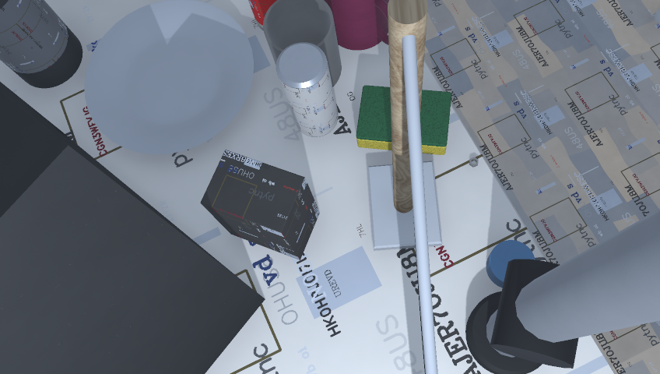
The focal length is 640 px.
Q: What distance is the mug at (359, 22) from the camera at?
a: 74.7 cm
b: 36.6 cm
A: a
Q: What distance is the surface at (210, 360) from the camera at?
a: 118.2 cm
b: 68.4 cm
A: b
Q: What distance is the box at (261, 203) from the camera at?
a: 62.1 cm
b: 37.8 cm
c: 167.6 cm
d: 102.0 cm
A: a
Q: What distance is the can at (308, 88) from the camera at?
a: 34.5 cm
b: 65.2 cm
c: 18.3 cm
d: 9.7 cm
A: b
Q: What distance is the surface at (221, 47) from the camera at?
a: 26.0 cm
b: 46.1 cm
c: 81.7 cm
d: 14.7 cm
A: c
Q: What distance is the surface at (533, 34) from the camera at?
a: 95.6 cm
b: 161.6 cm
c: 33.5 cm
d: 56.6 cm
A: b
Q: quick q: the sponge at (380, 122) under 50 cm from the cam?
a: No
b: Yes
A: a
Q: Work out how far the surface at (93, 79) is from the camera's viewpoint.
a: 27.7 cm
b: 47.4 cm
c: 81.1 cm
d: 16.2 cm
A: c
